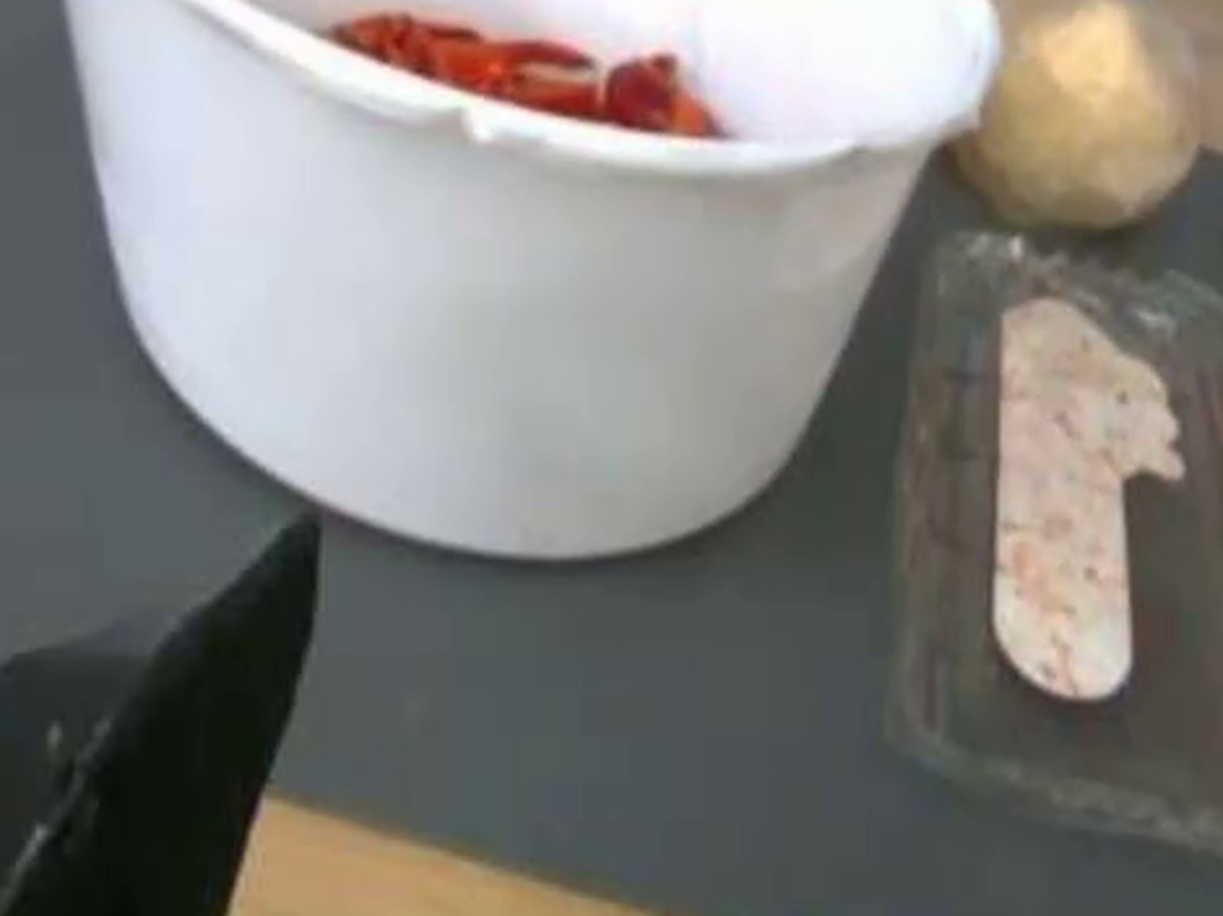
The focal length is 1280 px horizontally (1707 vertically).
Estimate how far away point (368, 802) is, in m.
0.242
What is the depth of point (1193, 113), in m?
0.473
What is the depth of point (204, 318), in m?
0.266
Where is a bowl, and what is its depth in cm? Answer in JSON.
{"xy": [469, 212], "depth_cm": 22.8}
